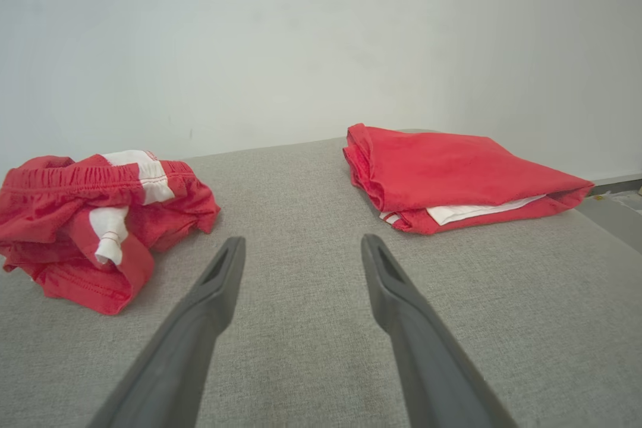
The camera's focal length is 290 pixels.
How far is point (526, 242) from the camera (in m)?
0.245
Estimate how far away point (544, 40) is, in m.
0.596
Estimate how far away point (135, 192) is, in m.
0.210
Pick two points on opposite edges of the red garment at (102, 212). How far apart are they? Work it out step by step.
True size ≈ 13.3 cm
Edge pixels: (58, 296), (136, 150)
Size in pixels = √((136 - 58)² + (296 - 150)²) = 166 px
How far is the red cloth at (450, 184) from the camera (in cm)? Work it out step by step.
True size ≈ 22.3 cm
Edge pixels: (351, 174), (582, 199)
Size in pixels = √((582 - 351)² + (199 - 174)²) = 232 px
Distance = focal length × true size / size in pixels = 290 × 22.3 / 232 = 27.9 cm
